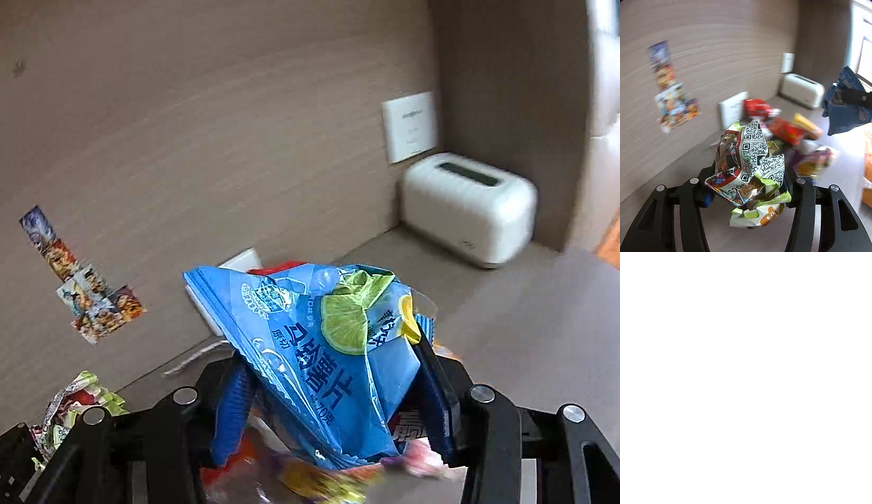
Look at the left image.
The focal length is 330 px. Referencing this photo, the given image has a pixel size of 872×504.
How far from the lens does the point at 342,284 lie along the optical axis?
111 mm

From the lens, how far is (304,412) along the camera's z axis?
8.5 cm

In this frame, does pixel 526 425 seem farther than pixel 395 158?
No

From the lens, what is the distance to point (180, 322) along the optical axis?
0.353 m

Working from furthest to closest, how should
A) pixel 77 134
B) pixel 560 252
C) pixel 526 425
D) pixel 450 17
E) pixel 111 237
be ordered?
pixel 560 252 → pixel 450 17 → pixel 111 237 → pixel 77 134 → pixel 526 425

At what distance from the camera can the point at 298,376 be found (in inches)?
3.52

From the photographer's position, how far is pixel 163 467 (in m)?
0.049

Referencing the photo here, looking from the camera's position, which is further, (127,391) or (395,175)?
(395,175)

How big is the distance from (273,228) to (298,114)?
0.423ft

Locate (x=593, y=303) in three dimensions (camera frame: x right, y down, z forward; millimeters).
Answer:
(332, 60, 269)

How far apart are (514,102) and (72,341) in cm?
59.1

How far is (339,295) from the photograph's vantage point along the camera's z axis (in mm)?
106

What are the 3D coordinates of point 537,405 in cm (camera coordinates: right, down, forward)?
(20.4, 14.0, 21.6)

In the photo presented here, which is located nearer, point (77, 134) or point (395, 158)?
point (77, 134)

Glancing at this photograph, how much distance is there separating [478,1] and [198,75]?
0.334 meters

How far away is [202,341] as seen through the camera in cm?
38.0

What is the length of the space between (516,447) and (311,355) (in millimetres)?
62

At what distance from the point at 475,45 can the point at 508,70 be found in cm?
5.5

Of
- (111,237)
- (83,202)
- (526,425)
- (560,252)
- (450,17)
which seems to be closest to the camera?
(526,425)

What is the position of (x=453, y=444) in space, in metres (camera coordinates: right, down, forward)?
(0.032, 0.044, 0.059)

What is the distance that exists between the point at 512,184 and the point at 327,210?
233mm

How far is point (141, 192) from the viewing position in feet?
0.891

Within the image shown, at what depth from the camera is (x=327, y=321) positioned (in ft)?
0.324
